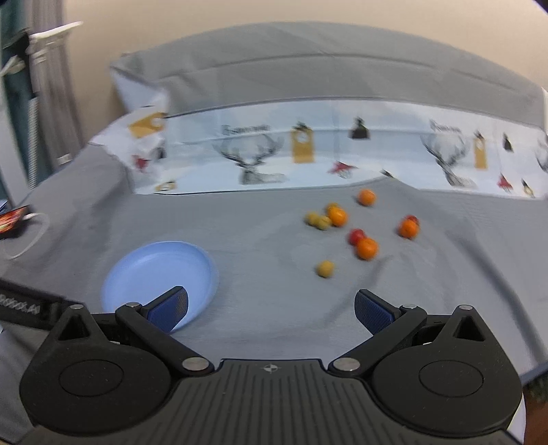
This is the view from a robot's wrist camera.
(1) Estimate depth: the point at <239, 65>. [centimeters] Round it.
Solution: 58 cm
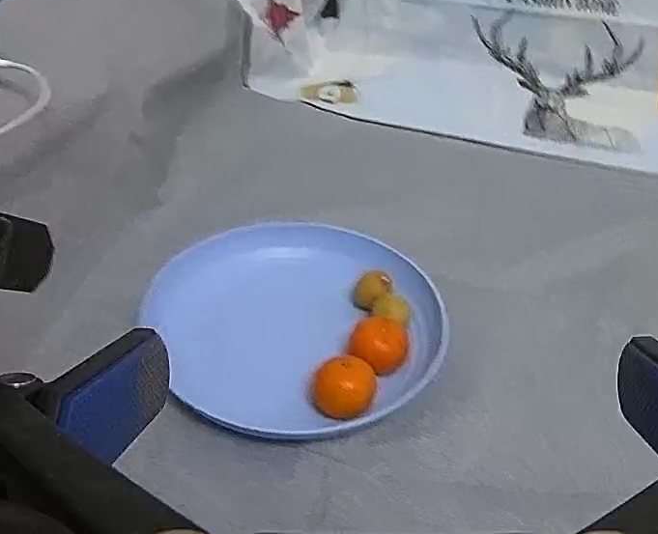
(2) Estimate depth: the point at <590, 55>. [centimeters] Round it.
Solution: 72 cm
